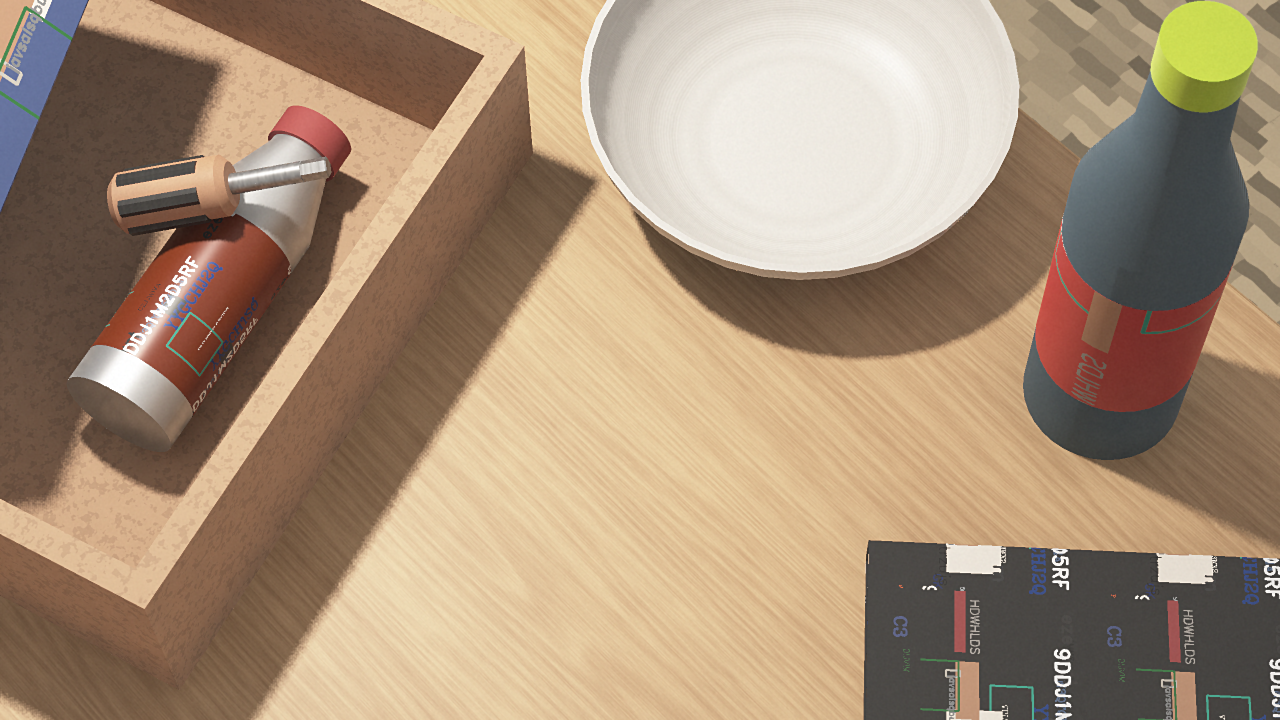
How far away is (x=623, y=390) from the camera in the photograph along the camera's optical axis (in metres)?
1.038

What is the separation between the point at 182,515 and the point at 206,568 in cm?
2.9

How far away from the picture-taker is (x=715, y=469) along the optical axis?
1.021 m

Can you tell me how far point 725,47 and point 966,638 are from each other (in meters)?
0.275

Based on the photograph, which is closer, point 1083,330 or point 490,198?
point 1083,330

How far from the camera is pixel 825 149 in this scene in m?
1.083

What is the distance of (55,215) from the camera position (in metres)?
1.073

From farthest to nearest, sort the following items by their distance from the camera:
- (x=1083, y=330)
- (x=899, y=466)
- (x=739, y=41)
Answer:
(x=739, y=41)
(x=899, y=466)
(x=1083, y=330)

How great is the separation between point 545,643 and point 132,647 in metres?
0.148

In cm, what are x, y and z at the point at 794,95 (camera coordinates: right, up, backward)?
(6.2, 10.7, -109.6)

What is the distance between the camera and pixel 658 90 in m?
1.089

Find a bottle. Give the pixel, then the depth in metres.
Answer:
[205,295], 1.006 metres

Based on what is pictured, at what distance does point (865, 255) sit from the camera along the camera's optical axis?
3.426ft

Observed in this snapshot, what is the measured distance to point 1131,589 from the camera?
3.215 ft

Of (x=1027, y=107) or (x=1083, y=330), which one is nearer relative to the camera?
(x=1083, y=330)

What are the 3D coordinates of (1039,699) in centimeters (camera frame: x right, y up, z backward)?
(14.1, -12.0, -96.0)

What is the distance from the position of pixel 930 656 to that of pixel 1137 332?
0.138 meters

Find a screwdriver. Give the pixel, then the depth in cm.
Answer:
(194, 190), 99.9 cm

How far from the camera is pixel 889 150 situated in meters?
1.083
